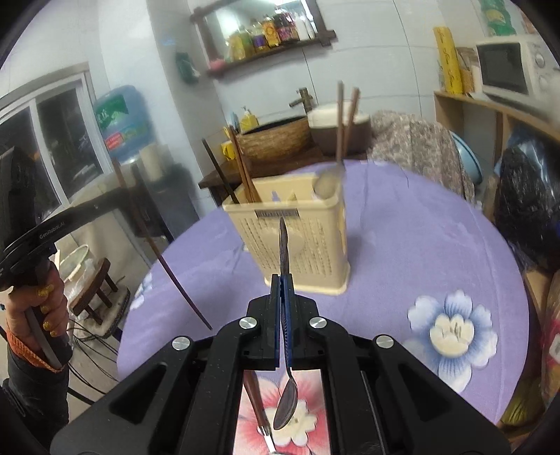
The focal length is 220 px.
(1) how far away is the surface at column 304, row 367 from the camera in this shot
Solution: 6.7 centimetres.
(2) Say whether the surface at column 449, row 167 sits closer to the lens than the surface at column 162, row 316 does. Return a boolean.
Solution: False
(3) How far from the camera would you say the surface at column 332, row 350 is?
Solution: 6.3 centimetres.
